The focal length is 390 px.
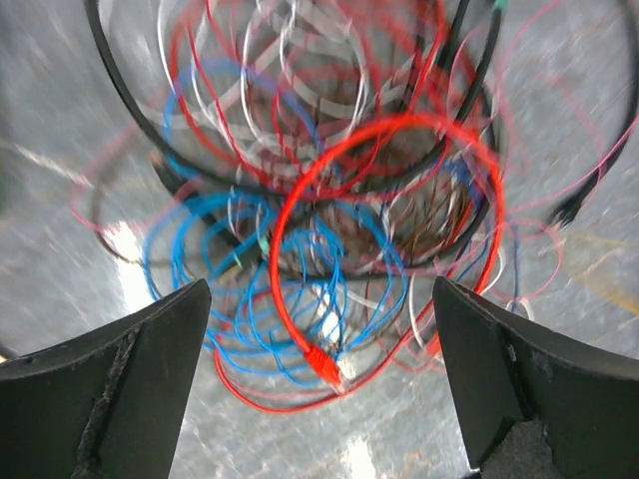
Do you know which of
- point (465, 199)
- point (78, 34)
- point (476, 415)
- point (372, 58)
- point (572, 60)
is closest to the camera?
point (476, 415)

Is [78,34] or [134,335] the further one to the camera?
[78,34]

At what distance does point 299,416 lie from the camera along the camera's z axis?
0.286m

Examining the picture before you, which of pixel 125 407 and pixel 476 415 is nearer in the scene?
pixel 125 407

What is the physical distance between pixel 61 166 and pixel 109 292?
81mm

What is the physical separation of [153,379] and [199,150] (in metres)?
0.173

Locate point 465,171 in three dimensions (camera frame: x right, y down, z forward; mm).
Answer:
(106, -53, 294)

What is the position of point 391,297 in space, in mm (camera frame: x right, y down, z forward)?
(50, 43, 293)

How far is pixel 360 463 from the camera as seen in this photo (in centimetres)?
30.4

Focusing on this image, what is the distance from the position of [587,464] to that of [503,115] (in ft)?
0.964

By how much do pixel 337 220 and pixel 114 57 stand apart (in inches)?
6.63

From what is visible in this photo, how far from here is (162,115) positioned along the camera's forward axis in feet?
0.777

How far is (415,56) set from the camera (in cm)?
26.9

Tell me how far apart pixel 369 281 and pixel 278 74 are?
15.5 centimetres

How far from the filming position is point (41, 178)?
0.743 ft

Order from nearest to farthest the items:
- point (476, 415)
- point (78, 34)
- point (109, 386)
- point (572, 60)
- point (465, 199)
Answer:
point (109, 386) → point (476, 415) → point (78, 34) → point (465, 199) → point (572, 60)

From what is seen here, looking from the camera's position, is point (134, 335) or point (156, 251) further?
point (156, 251)

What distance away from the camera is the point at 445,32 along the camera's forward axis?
273mm

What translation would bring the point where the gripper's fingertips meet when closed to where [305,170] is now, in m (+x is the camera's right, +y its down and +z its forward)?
(-0.011, -0.064, 0.104)

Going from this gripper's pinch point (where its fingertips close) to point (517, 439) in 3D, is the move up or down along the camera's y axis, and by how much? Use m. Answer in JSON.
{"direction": "down", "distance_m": 0.025}

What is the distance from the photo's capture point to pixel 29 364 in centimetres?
7.3

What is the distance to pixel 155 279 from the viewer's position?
24.9 cm

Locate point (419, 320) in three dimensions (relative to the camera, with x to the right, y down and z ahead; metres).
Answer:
(0.073, 0.062, 0.302)

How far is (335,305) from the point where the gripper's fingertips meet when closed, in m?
0.134

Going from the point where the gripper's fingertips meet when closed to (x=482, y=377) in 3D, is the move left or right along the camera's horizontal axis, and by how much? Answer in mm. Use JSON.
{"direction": "right", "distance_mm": 43}

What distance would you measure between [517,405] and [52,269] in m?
0.255

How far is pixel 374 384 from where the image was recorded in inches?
11.82
